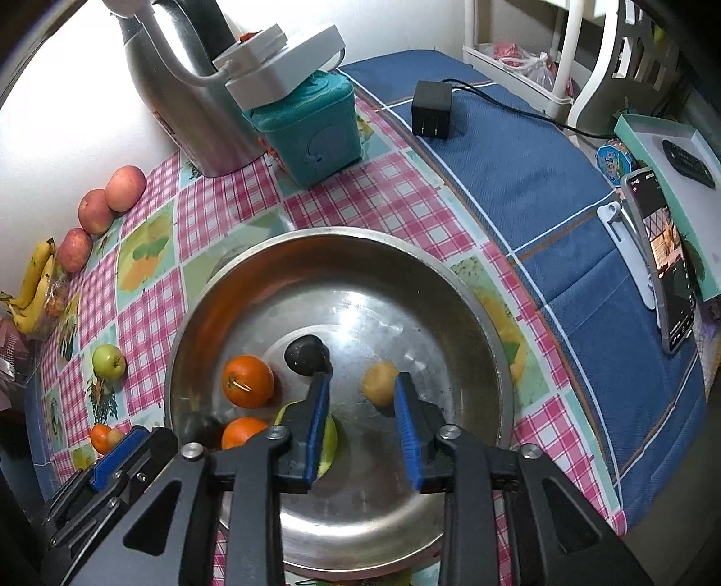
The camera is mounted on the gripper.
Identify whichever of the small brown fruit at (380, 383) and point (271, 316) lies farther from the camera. point (271, 316)
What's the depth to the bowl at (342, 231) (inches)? 6.8 inches
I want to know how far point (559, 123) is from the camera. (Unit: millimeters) 208 millimeters
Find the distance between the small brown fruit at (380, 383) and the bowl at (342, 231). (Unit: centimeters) 9.7 centimeters
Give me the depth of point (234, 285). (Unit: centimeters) 18.6 centimeters
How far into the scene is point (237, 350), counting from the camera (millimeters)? 195 millimeters
